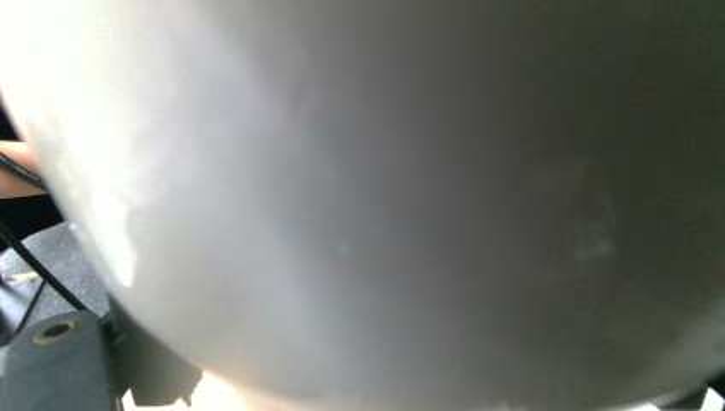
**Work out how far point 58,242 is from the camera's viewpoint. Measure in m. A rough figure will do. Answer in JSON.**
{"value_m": 1.6}

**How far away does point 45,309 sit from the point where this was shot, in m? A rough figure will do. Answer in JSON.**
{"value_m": 1.3}

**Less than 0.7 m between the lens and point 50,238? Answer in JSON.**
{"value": false}

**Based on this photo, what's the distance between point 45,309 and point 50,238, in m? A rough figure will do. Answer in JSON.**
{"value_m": 0.4}

